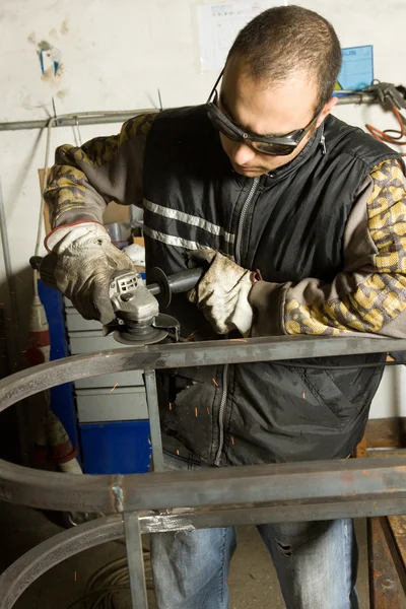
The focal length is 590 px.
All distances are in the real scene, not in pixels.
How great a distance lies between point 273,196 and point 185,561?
0.85 meters

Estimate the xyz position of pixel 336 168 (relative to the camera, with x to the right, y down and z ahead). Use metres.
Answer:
(0.24, -0.25, 1.07)

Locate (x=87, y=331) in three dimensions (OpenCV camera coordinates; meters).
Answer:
(-0.45, 0.11, 2.30)

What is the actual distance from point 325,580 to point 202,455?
14.9 inches

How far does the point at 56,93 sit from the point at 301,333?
5.82 ft

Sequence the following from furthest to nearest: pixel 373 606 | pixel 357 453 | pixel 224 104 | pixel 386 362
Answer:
pixel 357 453 → pixel 373 606 → pixel 386 362 → pixel 224 104

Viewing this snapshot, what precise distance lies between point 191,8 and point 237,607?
7.23ft

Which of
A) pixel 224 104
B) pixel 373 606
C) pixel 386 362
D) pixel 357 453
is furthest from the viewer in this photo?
pixel 357 453

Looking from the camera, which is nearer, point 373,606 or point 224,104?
point 224,104

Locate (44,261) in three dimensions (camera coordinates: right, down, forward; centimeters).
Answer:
(-35, -10, 131)

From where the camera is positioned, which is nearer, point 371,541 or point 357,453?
point 371,541

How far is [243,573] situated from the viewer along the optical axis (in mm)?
2148

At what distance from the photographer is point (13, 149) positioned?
96.7 inches

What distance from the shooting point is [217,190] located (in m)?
1.19

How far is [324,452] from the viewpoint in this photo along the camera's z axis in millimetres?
1277

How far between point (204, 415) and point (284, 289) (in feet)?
1.23

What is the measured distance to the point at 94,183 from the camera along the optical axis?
4.48 ft

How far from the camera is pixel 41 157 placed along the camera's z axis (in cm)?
246

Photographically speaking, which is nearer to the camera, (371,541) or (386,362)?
(386,362)

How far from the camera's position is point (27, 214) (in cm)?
254

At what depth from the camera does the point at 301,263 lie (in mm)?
1143

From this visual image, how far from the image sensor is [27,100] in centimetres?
239

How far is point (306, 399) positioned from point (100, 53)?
1.74 m
